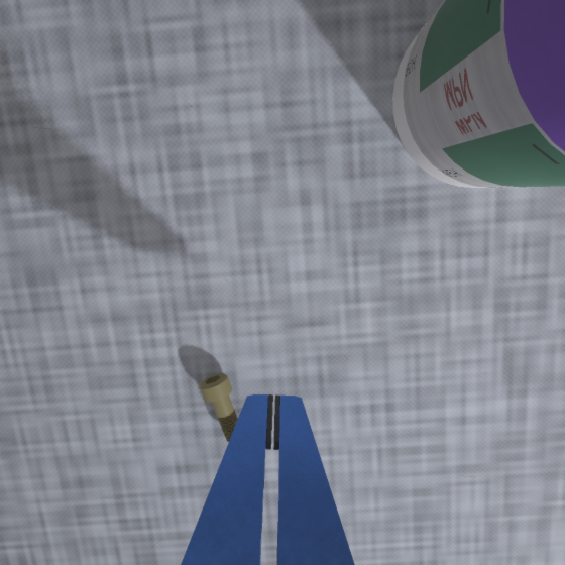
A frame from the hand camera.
From the camera's point of view, is pixel [404, 72] or the bolt at [221, 401] farther away? The bolt at [221, 401]
Quick one: depth of pixel [121, 326]? 17.8 centimetres
From where this photo was taken, how far away is pixel [409, 64]? 13.8 centimetres
Depth of pixel [247, 42] from the viewer? 15.5 centimetres
Pixel [547, 428] is how far from the camera? 18.5 centimetres
Next: pixel [109, 115] or pixel [138, 493], which is closer to the camera? Pixel [109, 115]
